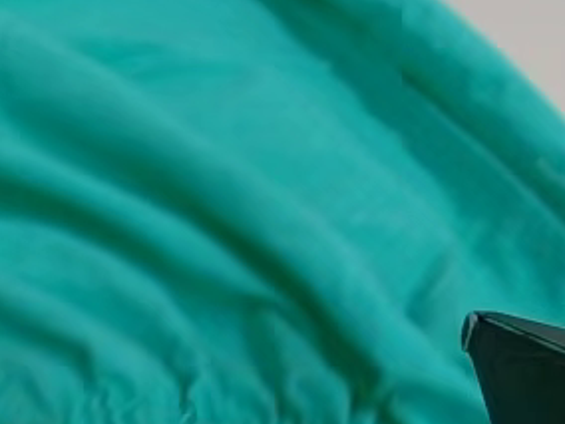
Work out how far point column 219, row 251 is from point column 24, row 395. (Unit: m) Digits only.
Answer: 0.054
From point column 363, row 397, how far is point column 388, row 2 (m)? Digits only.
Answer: 0.186
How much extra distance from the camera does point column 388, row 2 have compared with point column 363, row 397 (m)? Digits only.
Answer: 0.152
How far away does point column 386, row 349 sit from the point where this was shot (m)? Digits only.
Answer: 0.143
